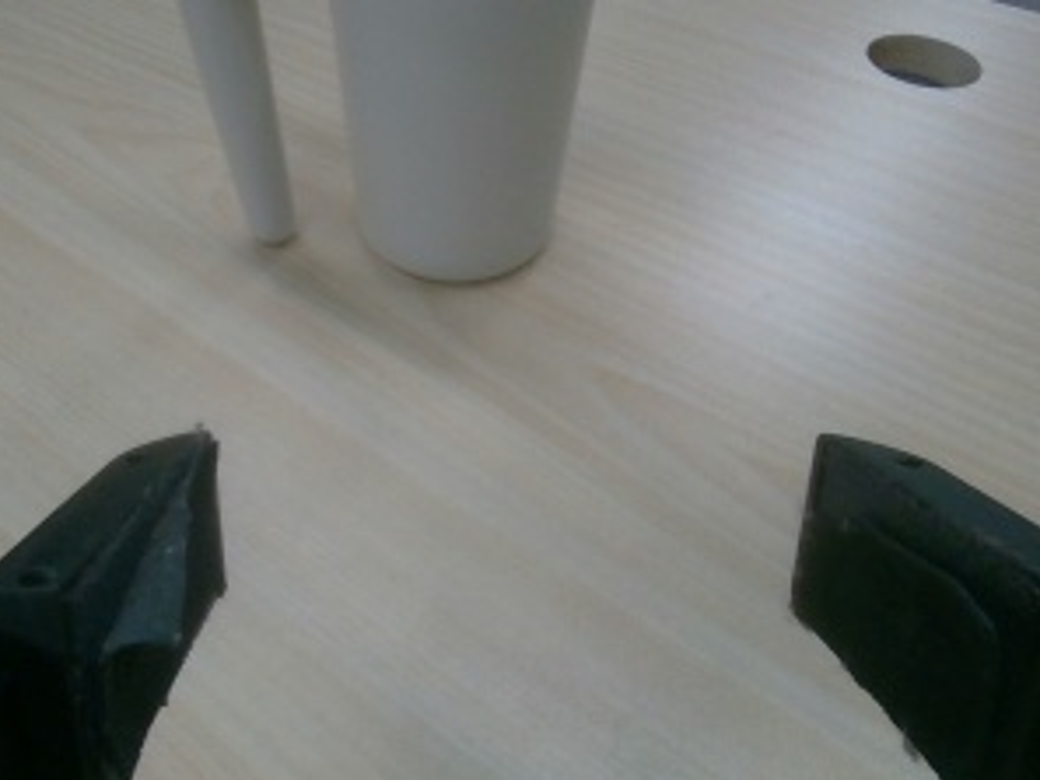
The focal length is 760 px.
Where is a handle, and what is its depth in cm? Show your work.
Pixel: (264, 169)
Endpoints: (217, 125), (275, 111)
Size in pixels = √((275 - 217)² + (125 - 111)²) = 60 px
Actual size ≈ 1.8 cm
Depth = focal length × actual size / size in pixels = 760 × 1.8 / 60 = 22.8 cm
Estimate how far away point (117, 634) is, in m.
0.07
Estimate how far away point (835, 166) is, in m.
0.30
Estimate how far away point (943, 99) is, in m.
0.34
